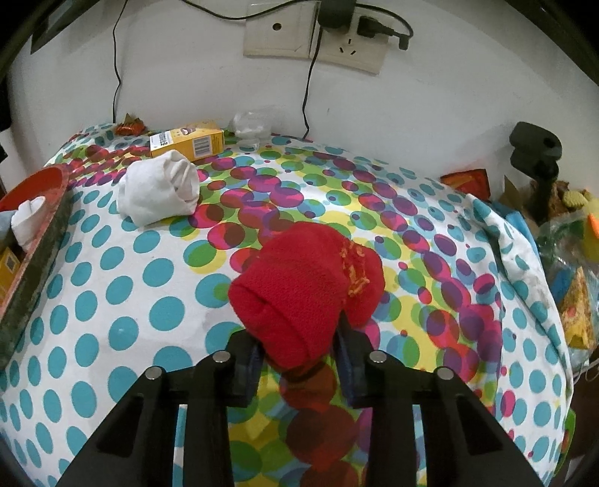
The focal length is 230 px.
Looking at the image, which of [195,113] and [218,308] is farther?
[195,113]

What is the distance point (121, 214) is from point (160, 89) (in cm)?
23.9

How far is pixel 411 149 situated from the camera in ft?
0.85

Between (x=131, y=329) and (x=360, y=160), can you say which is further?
(x=360, y=160)

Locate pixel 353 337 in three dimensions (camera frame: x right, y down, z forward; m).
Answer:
(0.023, 0.035, 0.091)

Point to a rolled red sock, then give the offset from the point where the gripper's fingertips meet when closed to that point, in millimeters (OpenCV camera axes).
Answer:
(300, 289), offset (-1, -24, -43)

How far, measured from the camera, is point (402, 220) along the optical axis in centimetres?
20.2

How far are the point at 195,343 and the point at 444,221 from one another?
254 millimetres

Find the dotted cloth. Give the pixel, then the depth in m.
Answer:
(112, 300), 0.116 m

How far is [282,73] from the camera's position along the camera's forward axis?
0.22 m

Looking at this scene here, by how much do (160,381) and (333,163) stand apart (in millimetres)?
259

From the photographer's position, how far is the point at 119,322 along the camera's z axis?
0.11 meters

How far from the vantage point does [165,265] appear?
0.14 m

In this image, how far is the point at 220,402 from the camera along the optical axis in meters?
0.06

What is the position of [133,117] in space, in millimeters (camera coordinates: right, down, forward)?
(-296, -245, 277)

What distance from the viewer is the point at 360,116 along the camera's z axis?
0.25 m

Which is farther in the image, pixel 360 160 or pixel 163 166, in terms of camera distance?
pixel 360 160

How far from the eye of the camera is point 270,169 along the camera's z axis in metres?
0.23

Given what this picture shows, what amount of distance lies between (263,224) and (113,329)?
13.5 centimetres
